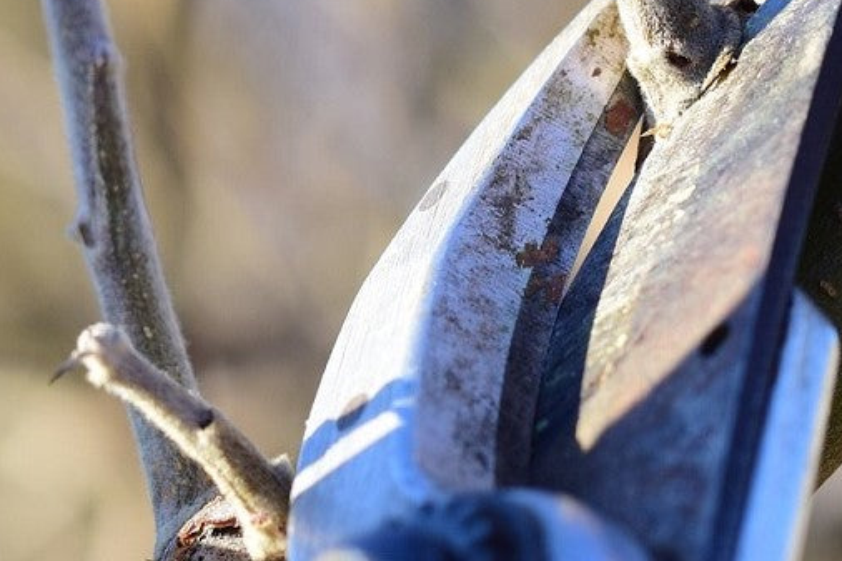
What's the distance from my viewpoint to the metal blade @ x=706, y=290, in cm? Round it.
26 centimetres.

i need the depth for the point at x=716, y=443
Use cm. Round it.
24 centimetres.

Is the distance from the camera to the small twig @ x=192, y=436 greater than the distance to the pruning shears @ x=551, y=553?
Yes.

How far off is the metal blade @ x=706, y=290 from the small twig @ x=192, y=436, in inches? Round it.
2 inches.

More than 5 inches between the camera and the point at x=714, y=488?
Yes.

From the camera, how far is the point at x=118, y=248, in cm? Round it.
34 centimetres.

